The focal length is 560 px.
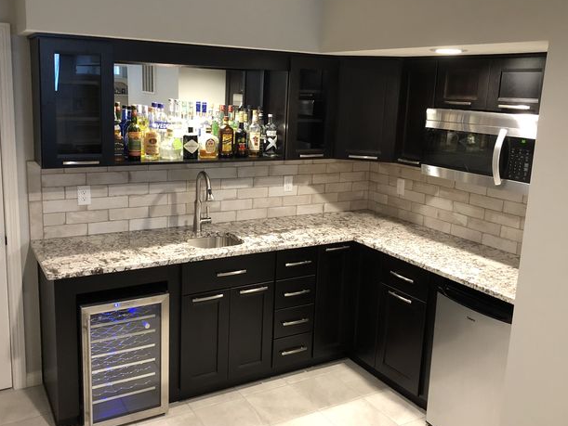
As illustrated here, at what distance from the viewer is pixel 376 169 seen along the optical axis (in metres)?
4.44

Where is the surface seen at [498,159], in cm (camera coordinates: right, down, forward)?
(113, -28, 296)

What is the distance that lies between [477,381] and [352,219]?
5.26ft

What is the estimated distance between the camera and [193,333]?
10.8ft

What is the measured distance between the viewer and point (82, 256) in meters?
3.06

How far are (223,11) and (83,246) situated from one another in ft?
5.20

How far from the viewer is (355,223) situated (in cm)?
411

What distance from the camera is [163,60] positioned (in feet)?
10.3

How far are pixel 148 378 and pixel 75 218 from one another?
1.05 metres

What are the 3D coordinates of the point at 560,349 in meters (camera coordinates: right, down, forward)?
(1.08, 0.54, 2.24)

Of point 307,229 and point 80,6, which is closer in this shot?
point 80,6

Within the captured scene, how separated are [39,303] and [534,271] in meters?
2.78

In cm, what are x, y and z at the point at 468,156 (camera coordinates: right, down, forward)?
(105, -32, 321)

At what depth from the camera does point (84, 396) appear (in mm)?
3005

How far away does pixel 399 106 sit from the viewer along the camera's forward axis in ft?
12.2

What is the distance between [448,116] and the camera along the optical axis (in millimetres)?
3289

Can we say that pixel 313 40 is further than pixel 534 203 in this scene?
Yes

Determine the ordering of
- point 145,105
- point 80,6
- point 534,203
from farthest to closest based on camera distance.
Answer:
point 145,105, point 80,6, point 534,203

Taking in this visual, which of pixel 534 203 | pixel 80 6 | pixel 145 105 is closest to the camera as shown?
pixel 534 203

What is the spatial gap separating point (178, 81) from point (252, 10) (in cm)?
63

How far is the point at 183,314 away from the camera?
10.6ft

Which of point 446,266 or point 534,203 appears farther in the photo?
point 446,266

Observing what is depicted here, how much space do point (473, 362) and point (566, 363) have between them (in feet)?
2.45
